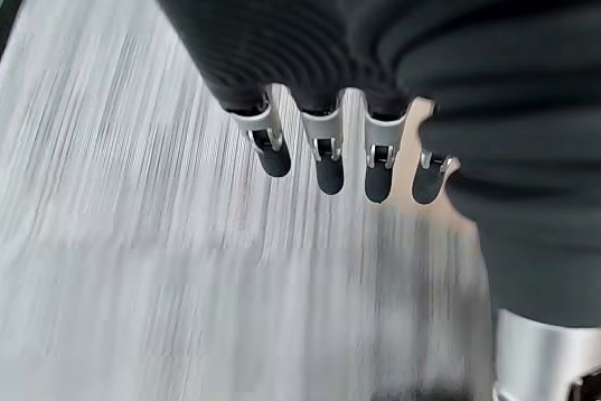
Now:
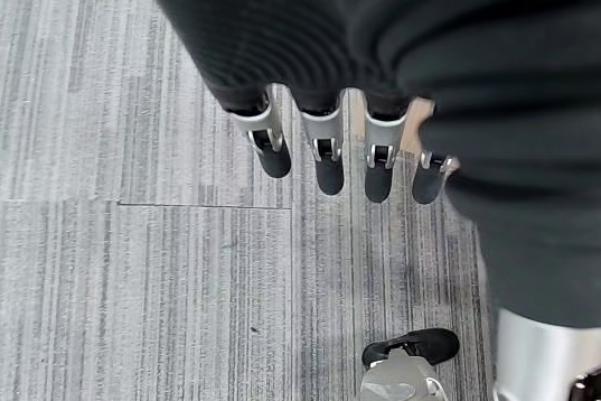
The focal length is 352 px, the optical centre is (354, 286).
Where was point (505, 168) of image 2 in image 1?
on the gripper
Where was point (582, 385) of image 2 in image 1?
on the gripper
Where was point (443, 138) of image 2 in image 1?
on the gripper
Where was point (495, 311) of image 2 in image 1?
on the gripper
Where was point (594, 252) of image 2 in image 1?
on the gripper
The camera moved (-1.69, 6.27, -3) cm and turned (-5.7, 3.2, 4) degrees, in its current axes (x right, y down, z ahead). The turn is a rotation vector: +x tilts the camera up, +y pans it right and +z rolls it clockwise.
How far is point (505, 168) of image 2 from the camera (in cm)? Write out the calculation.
Match in image 1: it moves with the camera, so can't triangulate
Depth ~ 6.1 cm
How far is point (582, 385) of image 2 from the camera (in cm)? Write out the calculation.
Match in image 1: it moves with the camera, so can't triangulate
Depth ~ 7.8 cm
